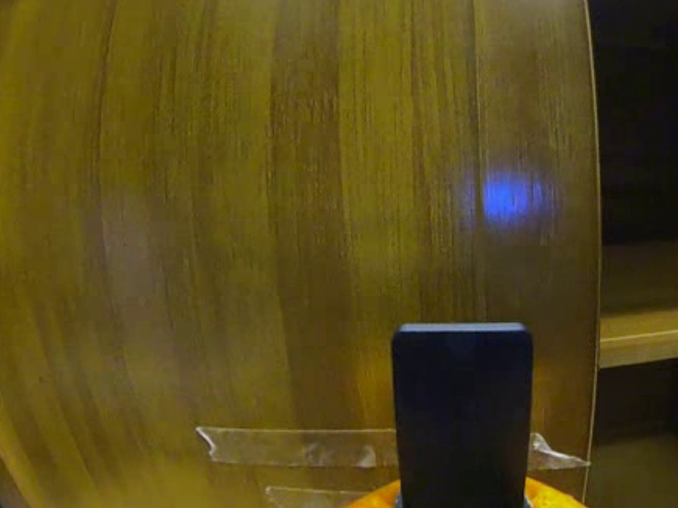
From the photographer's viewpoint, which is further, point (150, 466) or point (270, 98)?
point (150, 466)

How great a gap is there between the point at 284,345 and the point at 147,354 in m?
0.05

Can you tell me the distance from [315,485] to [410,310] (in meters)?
0.08

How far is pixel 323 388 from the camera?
144 mm

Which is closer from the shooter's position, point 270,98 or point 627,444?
point 270,98

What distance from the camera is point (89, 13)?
14.0 centimetres

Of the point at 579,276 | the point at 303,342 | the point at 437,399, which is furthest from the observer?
the point at 303,342

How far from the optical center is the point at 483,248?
5.09 inches

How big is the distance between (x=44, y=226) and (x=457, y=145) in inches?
5.47

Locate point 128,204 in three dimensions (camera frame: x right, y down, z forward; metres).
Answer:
(-0.067, -0.017, 0.147)

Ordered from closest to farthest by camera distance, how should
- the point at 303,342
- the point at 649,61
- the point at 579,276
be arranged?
1. the point at 579,276
2. the point at 303,342
3. the point at 649,61

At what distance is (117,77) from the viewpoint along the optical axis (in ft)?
0.47

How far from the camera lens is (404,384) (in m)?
0.10

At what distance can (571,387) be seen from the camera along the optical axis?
0.13 m

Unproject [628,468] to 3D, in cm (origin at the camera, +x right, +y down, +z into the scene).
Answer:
(28.1, 25.3, 39.9)

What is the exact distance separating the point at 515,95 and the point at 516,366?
82mm

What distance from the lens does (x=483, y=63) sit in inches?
4.88

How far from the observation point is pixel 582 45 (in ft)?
0.38

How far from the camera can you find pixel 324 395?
0.474ft

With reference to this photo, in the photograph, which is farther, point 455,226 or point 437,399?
point 455,226

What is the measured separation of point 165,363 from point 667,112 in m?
0.51

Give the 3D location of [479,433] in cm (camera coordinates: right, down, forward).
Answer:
(3.0, 4.6, 10.1)
